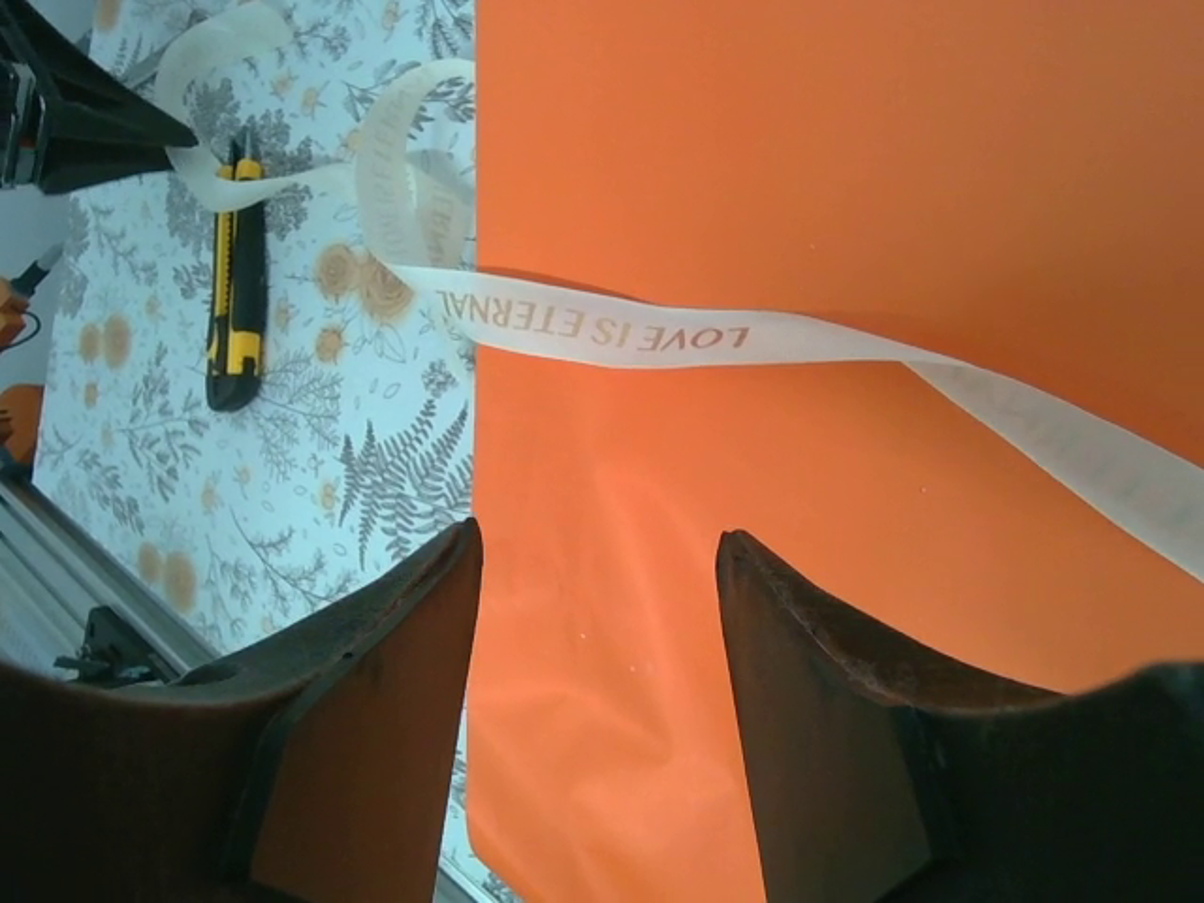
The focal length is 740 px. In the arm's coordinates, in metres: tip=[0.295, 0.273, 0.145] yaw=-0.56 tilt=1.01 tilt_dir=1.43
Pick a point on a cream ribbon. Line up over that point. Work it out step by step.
Cream ribbon: at (570, 328)
Where the gripper would land: (760, 517)
Error right in the image: about -0.060 m
Error up in the image: about 0.060 m
Image right, in the arm's axes = (cos(yaw), sin(yaw)) = (cos(-0.56), sin(-0.56)) = (0.847, -0.531)
Image up, in the arm's axes = (-sin(yaw), cos(yaw)) = (0.531, 0.847)
Move = error right * image right + error up * image up = -0.060 * (0.847, -0.531) + 0.060 * (0.531, 0.847) = (-0.019, 0.083) m
Goal = tip + move = (0.295, 0.273) + (-0.019, 0.083) = (0.276, 0.356) m
Length of the move = sqrt((-0.019)^2 + 0.083^2) = 0.085 m
Lined up before moving (within 0.02 m)? 0.085 >= 0.02, so no
